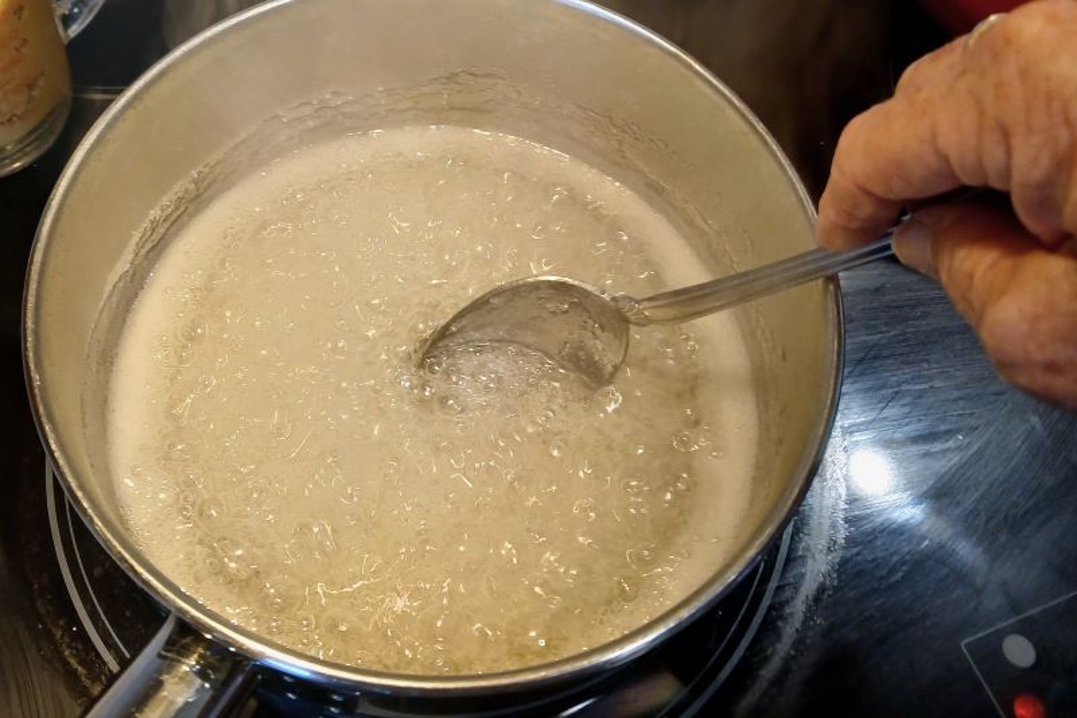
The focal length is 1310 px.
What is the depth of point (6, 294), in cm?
36.0
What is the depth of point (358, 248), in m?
0.393
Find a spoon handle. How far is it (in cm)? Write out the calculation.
Position in the image: (751, 283)
Endpoints: (630, 318), (889, 245)
Apparent size = sqrt((889 - 630)^2 + (318 - 245)^2) = 269 px
Real size: about 6.6 cm
Distance = focal length * real size / apparent size = 1310 * 6.6 / 269 = 32.1 cm
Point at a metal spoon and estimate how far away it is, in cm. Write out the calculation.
Position in the image: (610, 318)
Endpoints: (424, 346), (889, 253)
Apparent size = sqrt((889 - 424)^2 + (346 - 253)^2) = 474 px
Real size: about 13.2 cm
Distance = focal length * real size / apparent size = 1310 * 13.2 / 474 = 36.5 cm
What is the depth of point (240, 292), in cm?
38.3
